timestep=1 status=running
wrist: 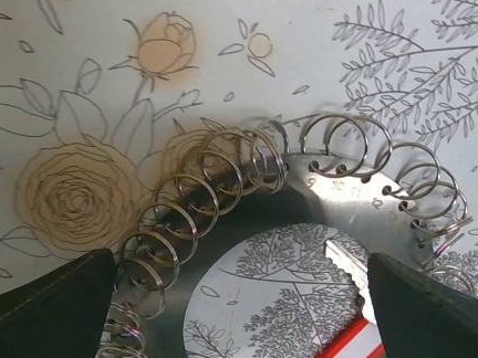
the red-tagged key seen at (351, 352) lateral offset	right by 51 mm
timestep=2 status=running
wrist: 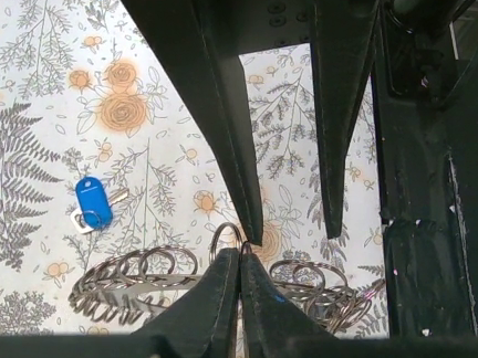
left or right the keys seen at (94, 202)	left
